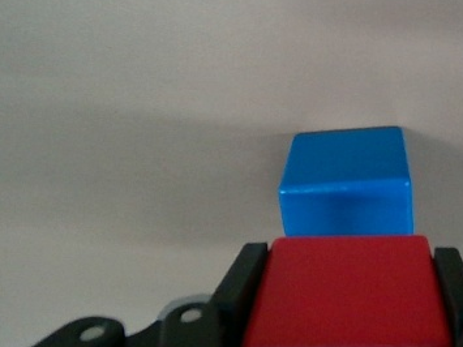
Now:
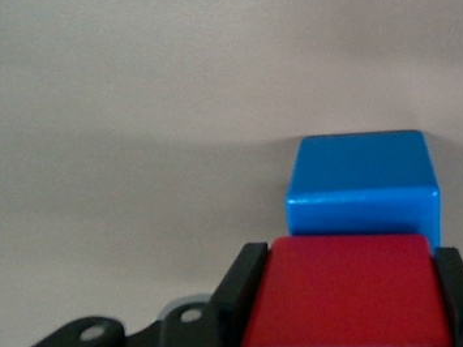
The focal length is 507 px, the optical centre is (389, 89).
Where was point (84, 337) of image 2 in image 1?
on the gripper
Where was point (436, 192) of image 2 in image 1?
[411, 179]
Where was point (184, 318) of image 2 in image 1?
on the gripper
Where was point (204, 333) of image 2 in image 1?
on the gripper
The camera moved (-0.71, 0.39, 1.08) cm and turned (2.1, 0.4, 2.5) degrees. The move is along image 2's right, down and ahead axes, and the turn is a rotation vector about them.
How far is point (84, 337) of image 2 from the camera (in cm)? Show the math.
In image 1: it moves with the camera, so can't triangulate
Depth ≈ 10.5 cm
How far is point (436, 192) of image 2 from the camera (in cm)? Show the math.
In image 1: (411, 179)
Lens distortion: small
Corrected for the turn = (411, 179) rotated by (-2.1, -0.4, -2.5) degrees = (412, 197)
Parallax in x = 412 − 436 = -24 px
Pixels from centre = 412 − 389 = 23 px
Depth = (focal length × move right − pixels from centre × move ahead) ÷ parallax = (507 × (-0.71) − 23 × 1.08) ÷ (-24) = (-359.97 − 24.84) ÷ (-24) = -384.81 ÷ (-24) = 16.0 cm
